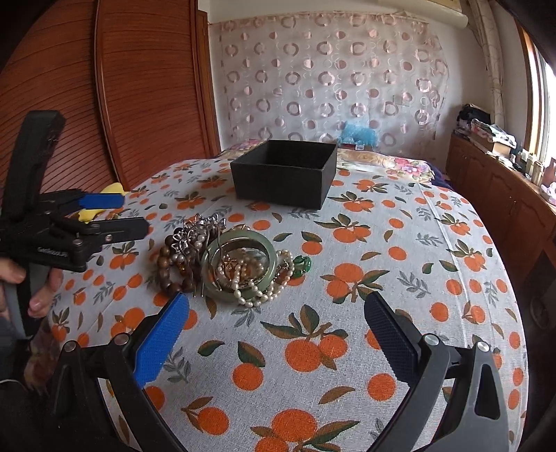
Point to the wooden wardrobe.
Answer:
[104, 87]

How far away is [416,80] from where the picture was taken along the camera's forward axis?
1.242 meters

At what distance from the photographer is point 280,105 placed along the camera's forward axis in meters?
1.867

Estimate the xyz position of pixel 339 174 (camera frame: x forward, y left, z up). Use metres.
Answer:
(0.362, -0.112, 0.107)

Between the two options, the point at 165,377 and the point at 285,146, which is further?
the point at 285,146

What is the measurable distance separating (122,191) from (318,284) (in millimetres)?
727

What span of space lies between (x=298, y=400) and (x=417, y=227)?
0.240 metres

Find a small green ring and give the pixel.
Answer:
(301,266)

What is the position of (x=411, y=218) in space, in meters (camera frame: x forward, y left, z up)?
(0.248, -0.182, 0.022)

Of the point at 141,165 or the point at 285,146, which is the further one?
the point at 141,165

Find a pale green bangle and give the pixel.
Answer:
(240,264)

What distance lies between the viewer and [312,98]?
1736 millimetres

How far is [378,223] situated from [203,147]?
1367 millimetres

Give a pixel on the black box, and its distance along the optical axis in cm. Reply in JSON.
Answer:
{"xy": [285, 174], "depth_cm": 25.7}

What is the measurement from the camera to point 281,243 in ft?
0.754

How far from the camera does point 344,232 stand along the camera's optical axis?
23.6cm

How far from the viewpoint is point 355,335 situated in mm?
141

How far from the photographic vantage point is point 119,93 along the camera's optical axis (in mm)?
595

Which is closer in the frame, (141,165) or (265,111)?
(141,165)

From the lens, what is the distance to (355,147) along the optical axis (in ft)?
5.606

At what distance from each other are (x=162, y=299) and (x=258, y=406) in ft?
0.427
